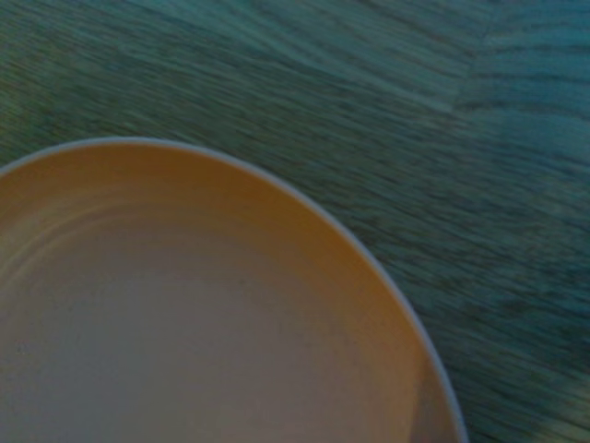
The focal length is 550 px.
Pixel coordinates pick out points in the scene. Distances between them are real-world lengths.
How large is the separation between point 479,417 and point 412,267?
0.139ft

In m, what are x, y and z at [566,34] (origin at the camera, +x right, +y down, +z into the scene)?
(0.066, -0.047, 0.139)

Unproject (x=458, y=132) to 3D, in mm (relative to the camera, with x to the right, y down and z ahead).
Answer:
(41, -24, 147)

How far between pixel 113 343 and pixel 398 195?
0.098 meters

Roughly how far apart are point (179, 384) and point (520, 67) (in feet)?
0.425

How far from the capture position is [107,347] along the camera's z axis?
17.2 centimetres

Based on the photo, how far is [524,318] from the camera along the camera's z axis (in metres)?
0.142

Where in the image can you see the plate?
(185,322)

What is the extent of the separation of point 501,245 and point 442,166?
26 mm

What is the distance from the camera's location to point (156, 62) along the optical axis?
0.175m

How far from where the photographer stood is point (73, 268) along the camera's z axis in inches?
6.91

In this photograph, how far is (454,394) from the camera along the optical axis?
0.147 m

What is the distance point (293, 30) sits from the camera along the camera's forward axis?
0.161 m

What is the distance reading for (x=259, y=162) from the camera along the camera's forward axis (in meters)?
0.165

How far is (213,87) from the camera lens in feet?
0.554
